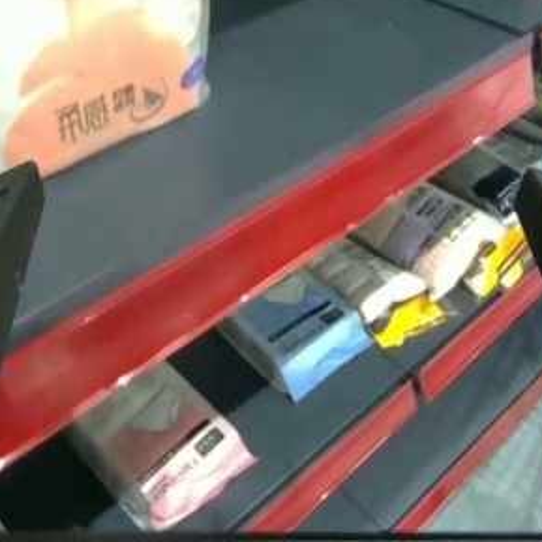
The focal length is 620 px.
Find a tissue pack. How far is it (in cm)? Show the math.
Pixel: (299, 334)
Edge pixels: (254, 367), (339, 299)
Span in pixels = √((339 − 254)² + (367 − 299)²) = 109 px
True span ≈ 12.8 cm
Distance = focal length × true span ÷ span in pixels = 620 × 12.8 ÷ 109 = 72.8 cm
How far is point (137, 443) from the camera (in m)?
0.625
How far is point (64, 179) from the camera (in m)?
0.320
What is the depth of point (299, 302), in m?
0.737
